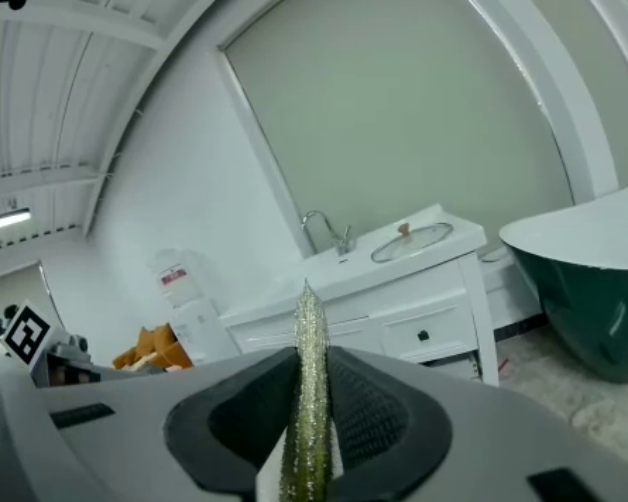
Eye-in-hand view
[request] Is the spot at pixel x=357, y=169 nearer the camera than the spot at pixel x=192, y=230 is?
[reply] yes
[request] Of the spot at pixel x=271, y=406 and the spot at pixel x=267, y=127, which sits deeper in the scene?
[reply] spot at pixel x=267, y=127
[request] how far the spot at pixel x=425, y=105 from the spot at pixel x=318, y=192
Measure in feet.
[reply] 2.6
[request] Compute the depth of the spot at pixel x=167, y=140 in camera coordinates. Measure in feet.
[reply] 4.8
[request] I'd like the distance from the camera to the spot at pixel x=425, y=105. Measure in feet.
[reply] 3.0
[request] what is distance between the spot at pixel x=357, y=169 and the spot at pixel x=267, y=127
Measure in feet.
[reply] 2.2
